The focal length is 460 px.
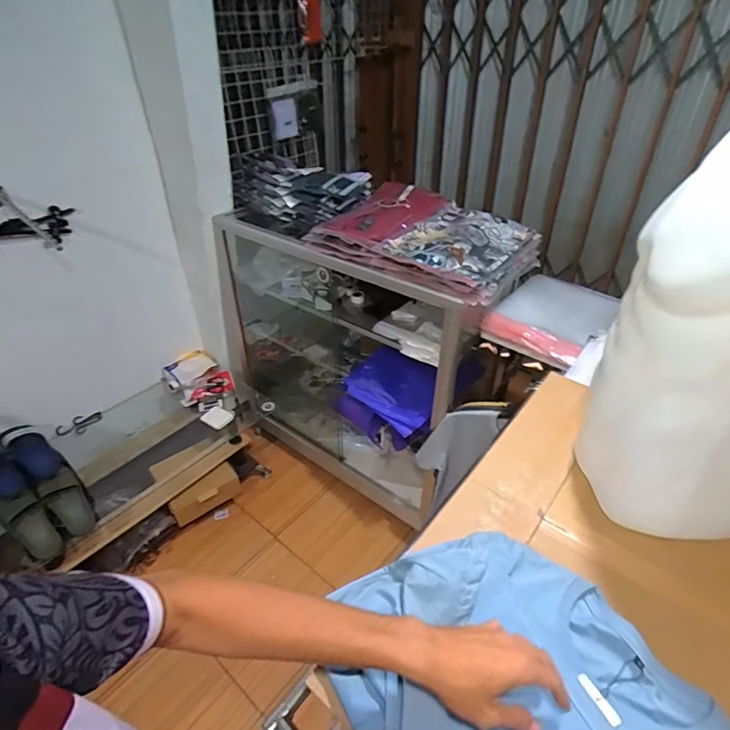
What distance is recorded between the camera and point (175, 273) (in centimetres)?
173.8

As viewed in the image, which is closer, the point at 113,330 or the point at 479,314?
the point at 479,314

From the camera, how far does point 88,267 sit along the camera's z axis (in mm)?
1535

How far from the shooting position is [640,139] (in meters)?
1.818

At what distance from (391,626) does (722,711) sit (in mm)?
370

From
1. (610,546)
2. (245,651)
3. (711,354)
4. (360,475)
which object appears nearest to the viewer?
(245,651)

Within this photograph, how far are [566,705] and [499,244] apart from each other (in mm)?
1027

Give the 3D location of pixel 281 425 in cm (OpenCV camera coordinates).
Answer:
(-36.1, 26.2, 196.7)

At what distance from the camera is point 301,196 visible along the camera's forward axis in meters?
1.415

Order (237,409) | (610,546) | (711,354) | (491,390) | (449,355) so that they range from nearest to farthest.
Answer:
(711,354) → (610,546) → (449,355) → (491,390) → (237,409)

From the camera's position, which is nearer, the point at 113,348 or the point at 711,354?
the point at 711,354

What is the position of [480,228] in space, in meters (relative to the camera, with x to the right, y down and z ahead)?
(0.317, -0.374, 1.252)

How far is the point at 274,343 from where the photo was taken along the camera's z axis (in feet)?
6.568

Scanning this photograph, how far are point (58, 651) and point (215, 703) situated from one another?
1.320 metres

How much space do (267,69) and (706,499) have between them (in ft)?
6.667

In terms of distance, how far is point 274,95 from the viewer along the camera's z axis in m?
1.813

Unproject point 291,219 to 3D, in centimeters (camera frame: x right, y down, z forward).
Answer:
(-24.6, -48.2, 151.4)

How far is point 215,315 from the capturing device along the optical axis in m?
1.864

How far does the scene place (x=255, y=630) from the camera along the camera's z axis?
415 millimetres

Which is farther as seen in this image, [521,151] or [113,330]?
[521,151]

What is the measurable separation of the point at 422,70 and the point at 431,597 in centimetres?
242.2

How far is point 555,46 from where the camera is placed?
180.3 cm

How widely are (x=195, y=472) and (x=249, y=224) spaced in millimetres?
915
